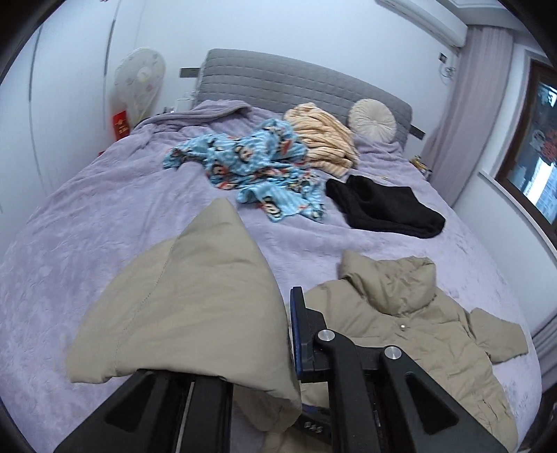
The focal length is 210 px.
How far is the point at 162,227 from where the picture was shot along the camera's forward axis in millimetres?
422

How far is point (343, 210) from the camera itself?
0.661 m

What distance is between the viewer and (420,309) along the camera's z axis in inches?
14.60

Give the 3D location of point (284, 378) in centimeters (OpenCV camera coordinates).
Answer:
(0.2, 5.4, 7.1)

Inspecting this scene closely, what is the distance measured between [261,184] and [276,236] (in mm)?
150

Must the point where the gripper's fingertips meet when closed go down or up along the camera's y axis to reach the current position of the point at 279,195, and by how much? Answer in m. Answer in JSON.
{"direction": "up", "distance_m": 0.145}

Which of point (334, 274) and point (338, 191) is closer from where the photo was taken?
point (334, 274)

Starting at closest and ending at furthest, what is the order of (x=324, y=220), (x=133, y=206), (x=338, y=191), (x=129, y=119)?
(x=133, y=206) → (x=324, y=220) → (x=338, y=191) → (x=129, y=119)

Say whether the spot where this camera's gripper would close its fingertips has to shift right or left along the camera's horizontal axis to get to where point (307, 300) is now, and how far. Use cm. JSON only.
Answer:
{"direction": "right", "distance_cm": 4.4}

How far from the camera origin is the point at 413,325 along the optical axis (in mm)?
351

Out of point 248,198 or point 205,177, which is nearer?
point 248,198

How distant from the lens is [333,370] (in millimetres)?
61

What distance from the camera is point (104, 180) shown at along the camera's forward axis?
440mm

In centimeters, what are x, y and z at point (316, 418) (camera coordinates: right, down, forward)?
(3.3, 16.5, 14.6)

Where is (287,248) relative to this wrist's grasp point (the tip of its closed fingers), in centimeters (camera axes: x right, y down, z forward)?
(1.3, -1.4, 31.3)

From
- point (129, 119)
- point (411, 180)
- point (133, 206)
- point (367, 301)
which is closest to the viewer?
point (367, 301)

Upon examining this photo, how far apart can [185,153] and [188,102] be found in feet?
3.545

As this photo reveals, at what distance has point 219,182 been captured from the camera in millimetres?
588

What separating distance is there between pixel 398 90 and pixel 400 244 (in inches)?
61.87

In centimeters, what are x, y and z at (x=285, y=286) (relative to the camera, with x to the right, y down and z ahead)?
(0.9, 8.5, 37.9)

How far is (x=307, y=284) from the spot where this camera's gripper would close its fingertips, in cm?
27.4

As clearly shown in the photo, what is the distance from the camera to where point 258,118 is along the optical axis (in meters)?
1.105

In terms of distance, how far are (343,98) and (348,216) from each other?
45.91 inches

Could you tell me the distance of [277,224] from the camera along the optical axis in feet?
1.622

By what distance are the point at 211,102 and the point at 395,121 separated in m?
1.365

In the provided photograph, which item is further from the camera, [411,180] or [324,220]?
[411,180]

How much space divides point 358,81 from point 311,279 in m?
1.566
